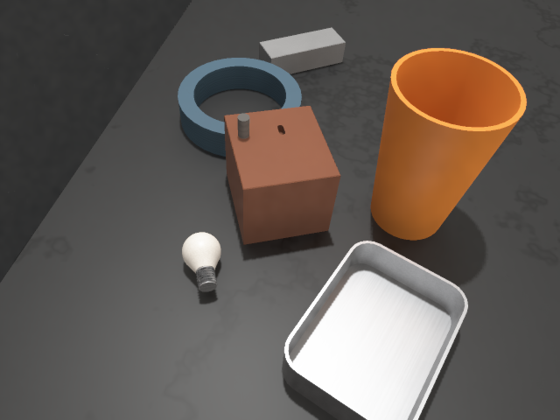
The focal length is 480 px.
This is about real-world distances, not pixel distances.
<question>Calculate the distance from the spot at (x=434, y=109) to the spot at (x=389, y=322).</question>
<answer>14 centimeters.</answer>
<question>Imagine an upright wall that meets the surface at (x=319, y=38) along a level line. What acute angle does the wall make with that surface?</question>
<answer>90°.</answer>
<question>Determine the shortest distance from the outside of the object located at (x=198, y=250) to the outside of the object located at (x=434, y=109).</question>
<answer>11 centimeters.</answer>
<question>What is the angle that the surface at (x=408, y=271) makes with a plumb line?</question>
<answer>0°.</answer>
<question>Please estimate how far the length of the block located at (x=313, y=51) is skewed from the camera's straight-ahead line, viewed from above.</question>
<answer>62°.</answer>
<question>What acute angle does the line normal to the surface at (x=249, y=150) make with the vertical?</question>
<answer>0°.</answer>
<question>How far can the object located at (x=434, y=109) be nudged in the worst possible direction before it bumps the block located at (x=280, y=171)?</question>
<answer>3 centimeters.</answer>
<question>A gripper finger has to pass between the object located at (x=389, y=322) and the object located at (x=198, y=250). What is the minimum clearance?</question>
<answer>6 centimeters.</answer>
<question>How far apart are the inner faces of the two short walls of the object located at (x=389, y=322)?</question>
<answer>10 centimeters.</answer>
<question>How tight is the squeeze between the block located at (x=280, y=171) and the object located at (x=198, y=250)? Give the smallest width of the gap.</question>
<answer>2 centimeters.</answer>
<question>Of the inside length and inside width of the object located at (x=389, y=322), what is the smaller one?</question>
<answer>7 centimeters.</answer>
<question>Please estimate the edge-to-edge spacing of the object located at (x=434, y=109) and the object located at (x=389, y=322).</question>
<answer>3 centimeters.</answer>
